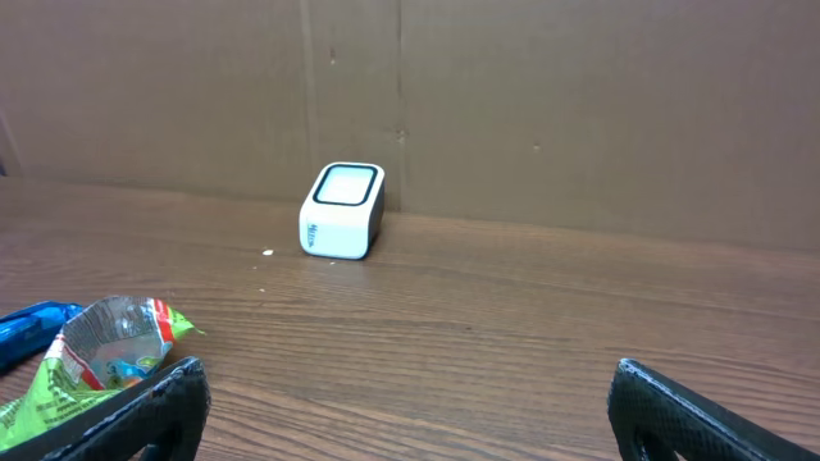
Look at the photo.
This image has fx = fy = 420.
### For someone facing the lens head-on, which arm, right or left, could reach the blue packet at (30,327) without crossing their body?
right

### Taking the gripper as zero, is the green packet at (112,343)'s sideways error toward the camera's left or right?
left

